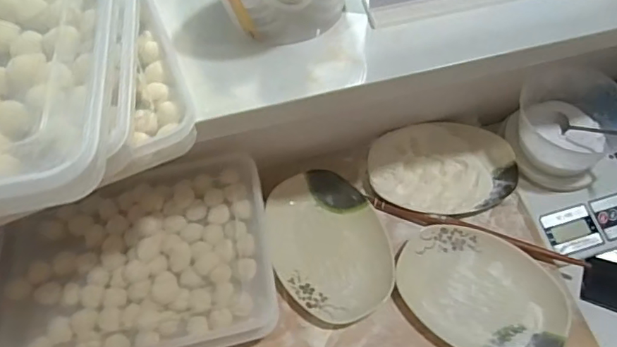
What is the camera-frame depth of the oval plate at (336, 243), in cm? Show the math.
Opposite edges: (307, 173), (307, 318)
True size parallel to the image plane ~ 18.0 cm
Apparent size = 318 - 173 = 145 px
Focal length ~ 520 px
Distance = focal length * true size / apparent size = 520 * 18.0 / 145 = 64.6 cm
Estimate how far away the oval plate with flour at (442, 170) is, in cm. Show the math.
Opposite edges: (367, 159), (518, 177)
True size parallel to the image plane ~ 20.7 cm
Apparent size = sqrt((518 - 367)**2 + (177 - 159)**2) = 152 px
Distance = focal length * true size / apparent size = 520 * 20.7 / 152 = 70.8 cm
